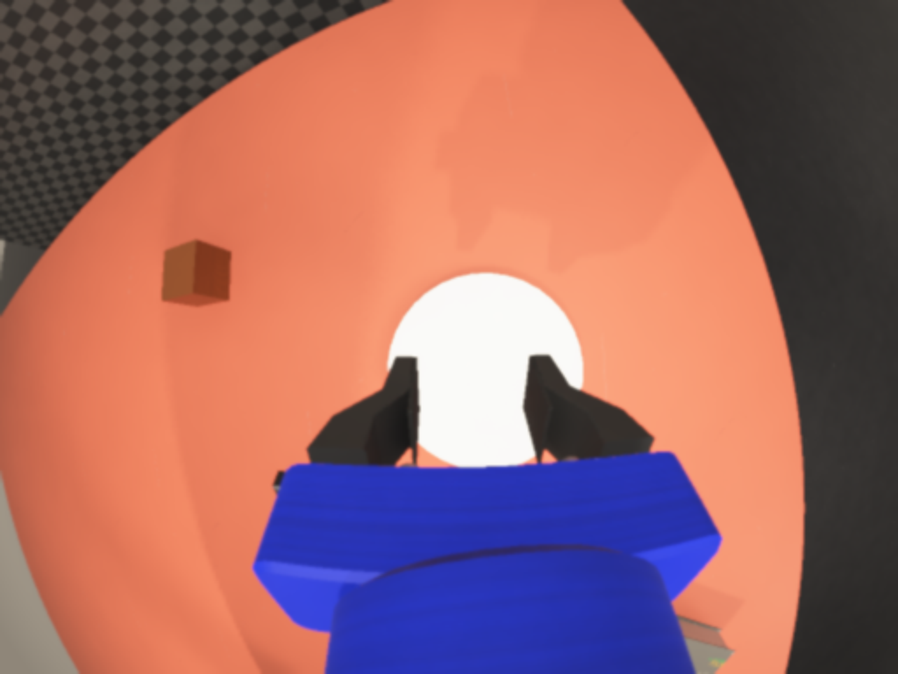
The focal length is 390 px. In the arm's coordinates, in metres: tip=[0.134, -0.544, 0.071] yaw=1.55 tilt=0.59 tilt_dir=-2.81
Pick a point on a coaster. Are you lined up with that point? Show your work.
Coaster: at (481, 364)
Where the gripper would land: (489, 375)
Error right in the picture: about -0.004 m
Error up in the picture: about 0.005 m
Picture right, in the arm's axes = (cos(yaw), sin(yaw)) = (cos(1.55), sin(1.55)) = (0.021, 1.000)
Picture up, in the arm's axes = (-sin(yaw), cos(yaw)) = (-1.000, 0.021)
Move = error right * picture right + error up * picture up = -0.004 * (0.021, 1.000) + 0.005 * (-1.000, 0.021) = (-0.005, -0.004) m
Goal = tip + move = (0.134, -0.544) + (-0.005, -0.004) = (0.129, -0.548) m
Distance to move = sqrt((-0.005)^2 + (-0.004)^2) = 0.006 m
Lined up (within 0.02 m)? 0.006 < 0.02, so yes
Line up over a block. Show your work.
Block: at (195, 274)
Where the gripper would land: (489, 375)
Error right in the picture: about -0.162 m
Error up in the picture: about 0.055 m
Picture right, in the arm's axes = (cos(yaw), sin(yaw)) = (cos(1.55), sin(1.55)) = (0.021, 1.000)
Picture up, in the arm's axes = (-sin(yaw), cos(yaw)) = (-1.000, 0.021)
Move = error right * picture right + error up * picture up = -0.162 * (0.021, 1.000) + 0.055 * (-1.000, 0.021) = (-0.058, -0.161) m
Goal = tip + move = (0.134, -0.544) + (-0.058, -0.161) = (0.076, -0.705) m
Distance to move = sqrt((-0.058)^2 + (-0.161)^2) = 0.171 m
Already lined up (within 0.02 m)? 0.171 >= 0.02, so no
